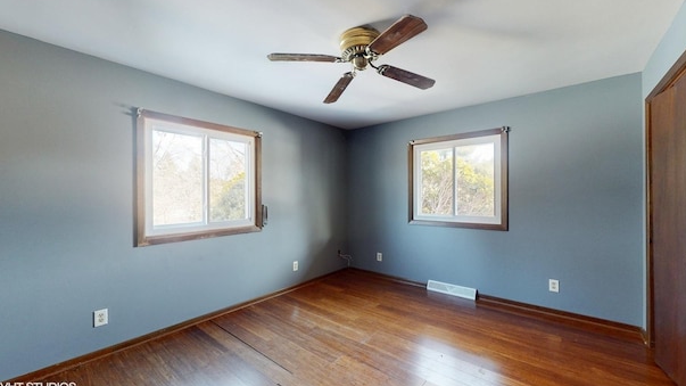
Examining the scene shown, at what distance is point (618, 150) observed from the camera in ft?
8.24

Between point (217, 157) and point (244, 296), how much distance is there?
1.57m

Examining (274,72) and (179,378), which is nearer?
(179,378)

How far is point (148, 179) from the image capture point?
2.46 metres

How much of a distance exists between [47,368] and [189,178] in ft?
5.49

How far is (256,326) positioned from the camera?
266 centimetres

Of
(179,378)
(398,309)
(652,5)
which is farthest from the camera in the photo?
(398,309)

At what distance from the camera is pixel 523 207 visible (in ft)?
9.85

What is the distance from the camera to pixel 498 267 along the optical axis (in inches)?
124

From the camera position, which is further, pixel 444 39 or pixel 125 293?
pixel 125 293

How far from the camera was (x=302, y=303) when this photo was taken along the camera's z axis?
10.5ft

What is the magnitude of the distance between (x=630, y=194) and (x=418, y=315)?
2234 mm

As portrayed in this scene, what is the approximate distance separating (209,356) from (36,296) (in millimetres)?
1230

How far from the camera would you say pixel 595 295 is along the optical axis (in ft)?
8.55

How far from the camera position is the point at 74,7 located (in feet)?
5.22

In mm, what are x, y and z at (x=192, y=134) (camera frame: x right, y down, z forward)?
(-1495, -579, 2794)

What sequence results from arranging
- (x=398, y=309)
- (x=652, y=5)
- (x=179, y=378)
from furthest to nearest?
(x=398, y=309), (x=179, y=378), (x=652, y=5)

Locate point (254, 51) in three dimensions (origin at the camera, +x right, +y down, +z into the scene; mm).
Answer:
(-656, -1048, 2072)

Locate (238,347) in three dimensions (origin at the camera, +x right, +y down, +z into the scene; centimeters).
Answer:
(-85, 127, 229)

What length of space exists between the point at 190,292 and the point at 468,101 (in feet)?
11.8

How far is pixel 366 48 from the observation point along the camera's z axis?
1.73m

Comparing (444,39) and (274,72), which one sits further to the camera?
(274,72)

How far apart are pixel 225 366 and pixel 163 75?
2494 millimetres
